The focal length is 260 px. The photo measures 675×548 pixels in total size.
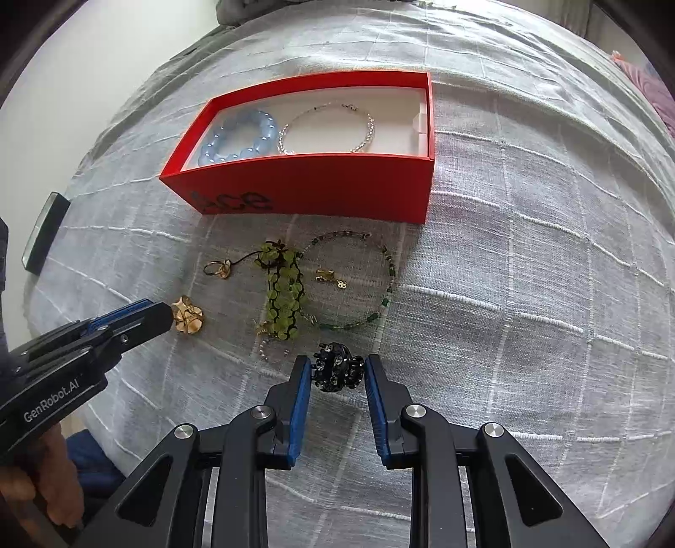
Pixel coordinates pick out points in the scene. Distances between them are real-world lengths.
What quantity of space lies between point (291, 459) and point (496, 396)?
118mm

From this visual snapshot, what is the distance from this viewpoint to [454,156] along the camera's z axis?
161 mm

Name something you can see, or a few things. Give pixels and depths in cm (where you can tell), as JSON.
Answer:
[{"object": "black rhinestone hair clip", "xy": [338, 367], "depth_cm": 11.8}, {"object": "green bead necklace", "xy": [358, 283]}, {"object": "green beaded bracelet", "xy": [283, 295]}, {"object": "blue bead bracelet", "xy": [241, 141]}, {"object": "silver chain", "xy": [327, 130]}, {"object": "red box", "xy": [312, 186], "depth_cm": 13.4}]

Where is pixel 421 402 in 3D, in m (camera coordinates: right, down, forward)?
(0.045, 0.057, 0.128)

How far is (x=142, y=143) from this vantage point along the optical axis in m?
0.270

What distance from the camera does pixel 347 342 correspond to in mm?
143

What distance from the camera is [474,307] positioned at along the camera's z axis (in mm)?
133

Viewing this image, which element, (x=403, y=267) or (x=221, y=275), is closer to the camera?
(x=403, y=267)

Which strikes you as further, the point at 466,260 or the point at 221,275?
the point at 221,275

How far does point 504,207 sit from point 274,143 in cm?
15.8

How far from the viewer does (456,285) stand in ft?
0.451

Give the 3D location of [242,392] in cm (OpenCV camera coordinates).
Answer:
(-6.0, 6.0, 14.7)

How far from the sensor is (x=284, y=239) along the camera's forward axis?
166 mm

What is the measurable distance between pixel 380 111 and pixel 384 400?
6.32 inches

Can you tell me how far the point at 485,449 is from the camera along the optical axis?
5.5 centimetres

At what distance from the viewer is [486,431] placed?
60mm

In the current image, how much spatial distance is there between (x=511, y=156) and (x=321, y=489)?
10.69 inches
